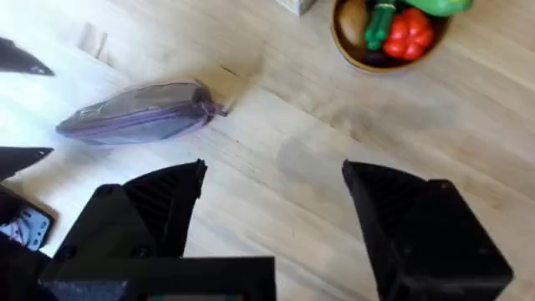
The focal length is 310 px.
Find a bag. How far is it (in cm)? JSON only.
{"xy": [138, 113], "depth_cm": 43.2}
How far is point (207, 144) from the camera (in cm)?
50.4
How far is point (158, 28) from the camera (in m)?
0.496
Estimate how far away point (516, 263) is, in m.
0.460
